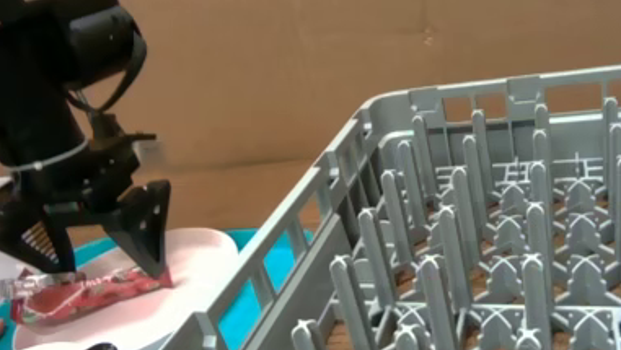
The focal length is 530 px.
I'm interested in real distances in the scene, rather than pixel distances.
Question: How much is the distance from the spot at [245, 69] to the spot at [83, 20]?
Answer: 28.0 cm.

Question: How much is the distance from the spot at [473, 113] to the spot at [369, 261]?
Answer: 19.3 cm.

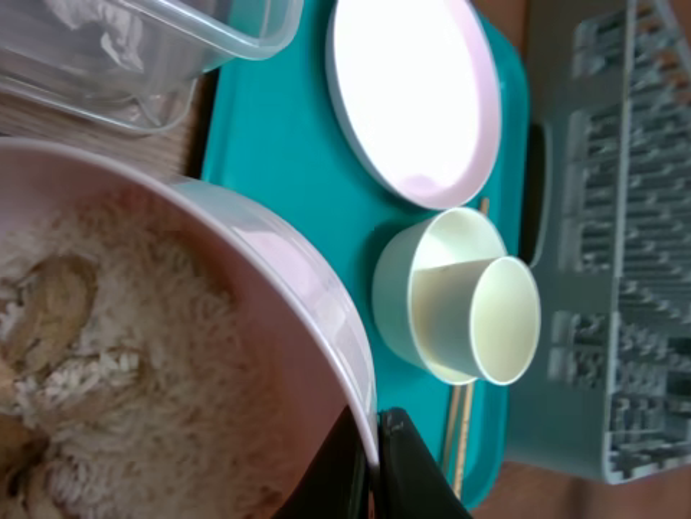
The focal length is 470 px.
Question: How much is the distance from the spot at [543, 325] to the spot at [598, 235]?
Answer: 9.1 cm.

Question: How much is the distance from the spot at [284, 71] to the spot at [445, 28]?
Answer: 16.5 cm.

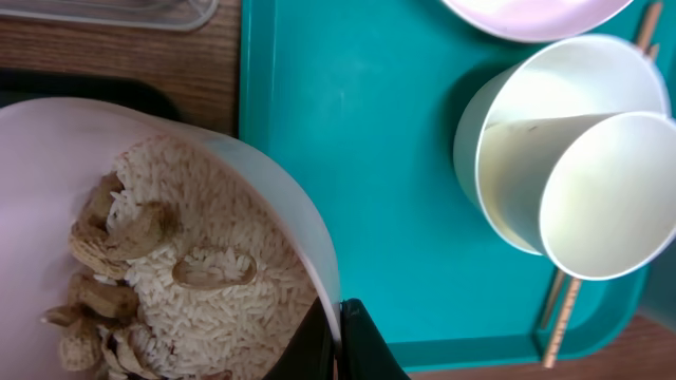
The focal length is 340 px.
Question: How much is the distance from the spot at [120, 242] to the spot at [531, 148]?
Answer: 17.3 cm.

Question: How much is the distance from the spot at [342, 202] to the spot at [337, 130]?
Answer: 4.5 cm.

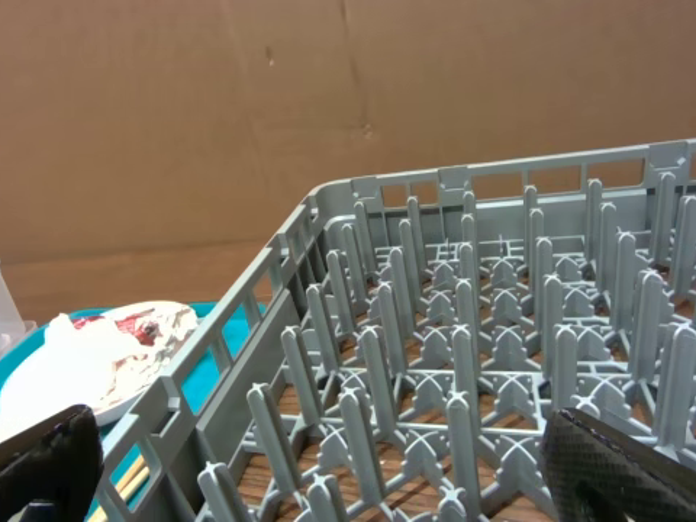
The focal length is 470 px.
Question: How much is the distance from the spot at [157, 483] to the spot at [338, 498]?
Answer: 9.6 cm.

Question: How much is the distance from the spot at [106, 444] to the spot at [344, 148]?
Answer: 45.4 cm.

